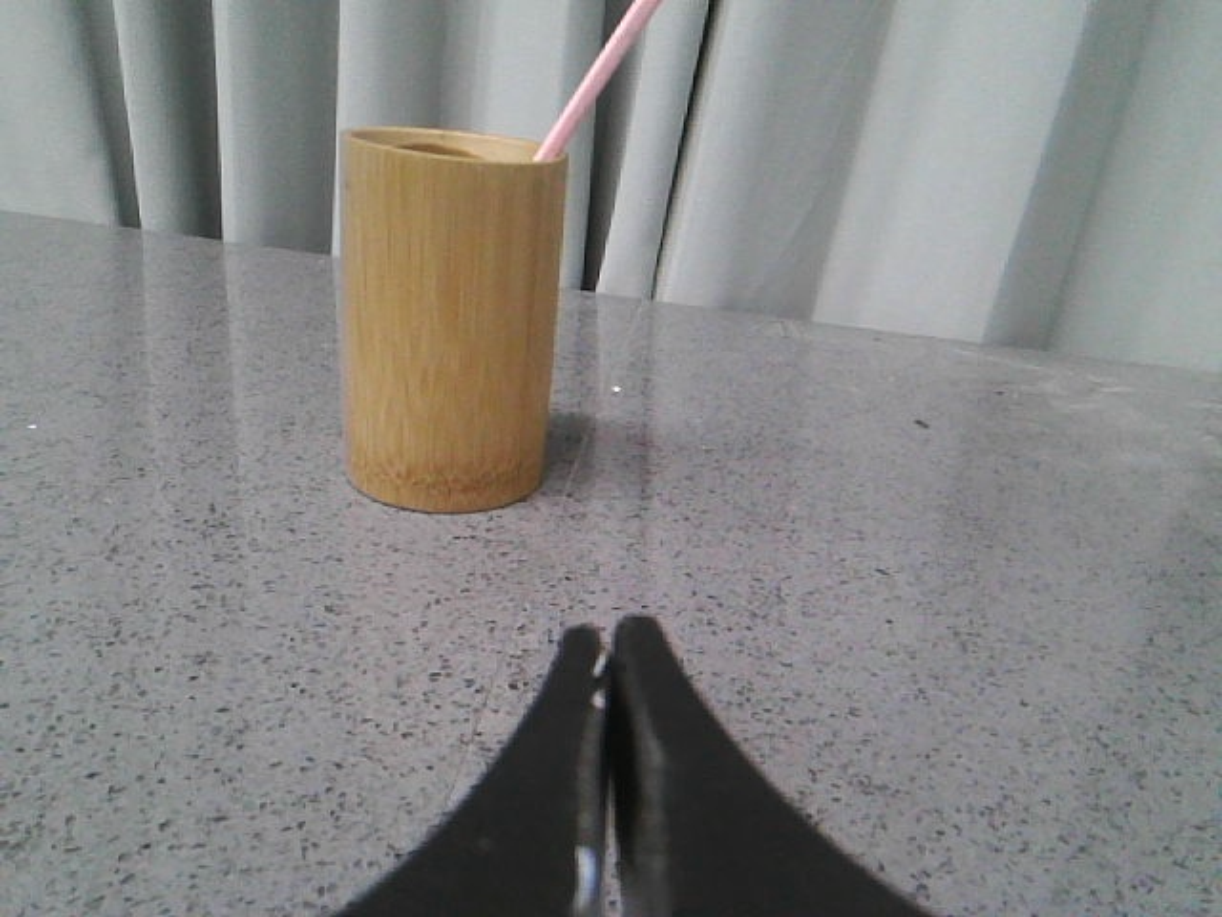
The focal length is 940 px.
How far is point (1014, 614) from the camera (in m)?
0.328
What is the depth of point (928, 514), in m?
0.396
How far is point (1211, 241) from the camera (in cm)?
63.9
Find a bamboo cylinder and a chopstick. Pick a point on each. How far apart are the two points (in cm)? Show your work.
Bamboo cylinder: at (455, 314), depth ≈ 31.5 cm
Chopstick: at (594, 81), depth ≈ 33.3 cm
Difference across the image ≈ 9.6 cm
Depth difference = 33.3 − 31.5 = 1.8 cm
Distance = √(difference across the image² + depth difference²) = √(9.6² + 1.8²) = 9.8 cm
